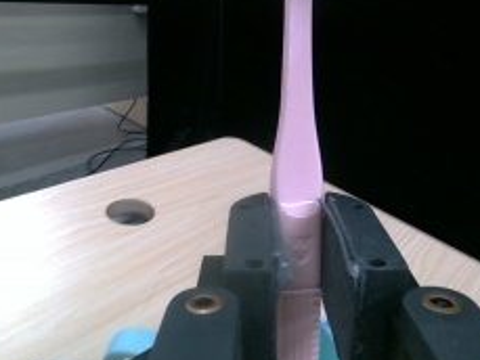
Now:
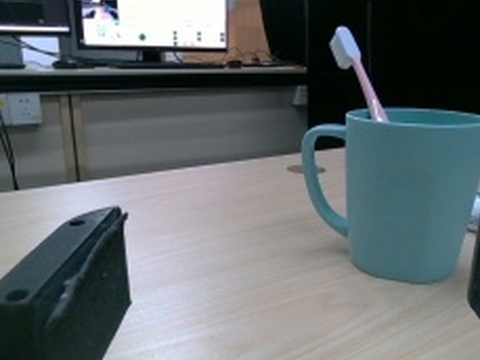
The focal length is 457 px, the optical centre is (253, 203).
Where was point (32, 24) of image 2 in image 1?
out of view
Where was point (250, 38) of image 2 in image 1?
out of view
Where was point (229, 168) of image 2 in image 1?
[27, 212]
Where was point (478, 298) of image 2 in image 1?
on the gripper
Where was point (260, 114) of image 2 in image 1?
[92, 21]
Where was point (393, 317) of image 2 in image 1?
out of view
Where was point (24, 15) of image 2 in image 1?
out of view
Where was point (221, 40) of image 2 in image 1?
out of view
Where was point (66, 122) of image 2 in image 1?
out of view
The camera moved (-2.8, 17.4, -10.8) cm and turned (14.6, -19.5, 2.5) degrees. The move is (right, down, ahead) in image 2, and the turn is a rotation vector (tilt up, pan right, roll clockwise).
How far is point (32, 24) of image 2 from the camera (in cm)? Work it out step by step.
In image 1: out of view, so can't triangulate
Depth by eye ≈ 156.9 cm
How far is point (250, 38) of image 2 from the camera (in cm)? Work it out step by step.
In image 1: out of view, so can't triangulate
Depth by eye ≈ 214.7 cm
